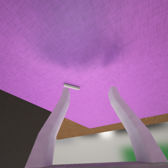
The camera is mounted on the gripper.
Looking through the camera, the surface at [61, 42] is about 12.3 cm away.
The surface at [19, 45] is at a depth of 12.4 cm.
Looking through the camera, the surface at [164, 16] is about 10.3 cm away.
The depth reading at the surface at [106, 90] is 22.0 cm.
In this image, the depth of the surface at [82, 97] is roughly 23.9 cm.
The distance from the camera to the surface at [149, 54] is 14.4 cm.
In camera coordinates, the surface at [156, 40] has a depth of 12.6 cm.
